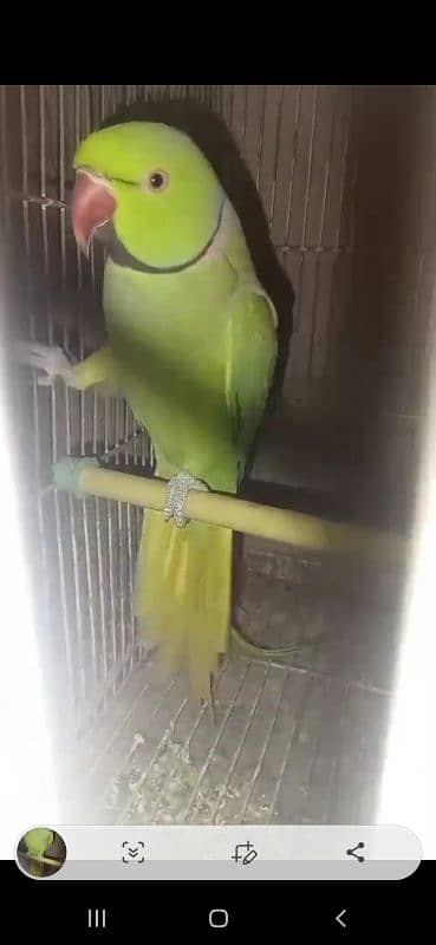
Using depth, how far is the point at (109, 142) from the green parrot at pixel (177, 363)? I need it in centimeters. Format: JSON
Answer: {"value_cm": 11.0}
How far does the camera sit from the green parrot at pixel (177, 363)? I need it in centimeters. Format: JSON
Answer: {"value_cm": 48.8}
Given 75 cm, is the point at (365, 404) nearer the camera than that? Format: JSON
Answer: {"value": true}
How far does the camera sit from the point at (109, 142)? I need it in centimeters. Format: JSON
Answer: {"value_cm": 42.3}
Can you tell how far the point at (136, 601) is from the camera? I need it in centimeters. Format: JSON
Answer: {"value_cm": 57.4}
So is the point at (181, 421) further from the camera than 30 cm, would you say? Format: JSON
Answer: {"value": true}
how far the point at (136, 601) from the point at (181, 421)
I need it in centimeters. Format: JSON
Answer: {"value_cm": 12.4}
